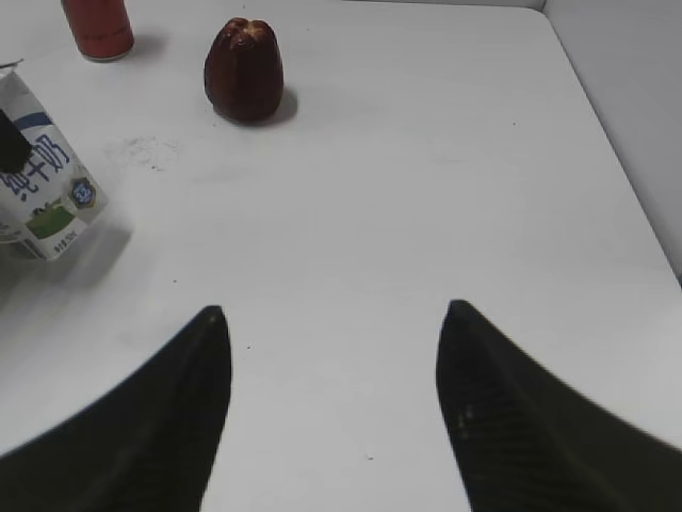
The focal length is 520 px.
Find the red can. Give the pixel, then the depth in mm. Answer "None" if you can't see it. x=99, y=26, 520 mm
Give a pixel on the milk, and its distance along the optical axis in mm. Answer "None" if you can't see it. x=43, y=181, 329 mm
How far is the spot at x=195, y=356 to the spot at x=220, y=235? Roughly 316 mm.
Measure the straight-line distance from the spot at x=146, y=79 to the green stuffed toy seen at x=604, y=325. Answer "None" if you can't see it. None
